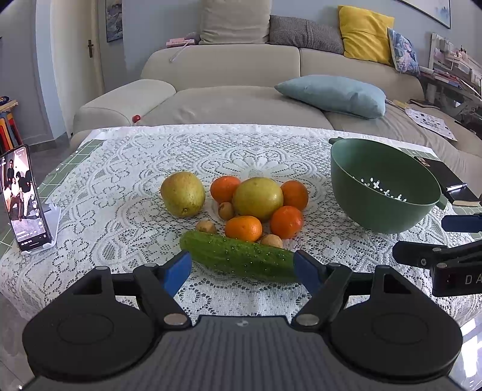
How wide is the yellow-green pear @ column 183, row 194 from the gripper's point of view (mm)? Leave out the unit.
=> 59
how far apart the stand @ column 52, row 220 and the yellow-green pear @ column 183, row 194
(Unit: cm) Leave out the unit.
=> 26.4
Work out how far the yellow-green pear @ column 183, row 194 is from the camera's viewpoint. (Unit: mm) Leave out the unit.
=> 285
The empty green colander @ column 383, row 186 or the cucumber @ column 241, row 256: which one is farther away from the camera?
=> empty green colander
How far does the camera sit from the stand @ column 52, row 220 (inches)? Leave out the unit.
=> 11.5
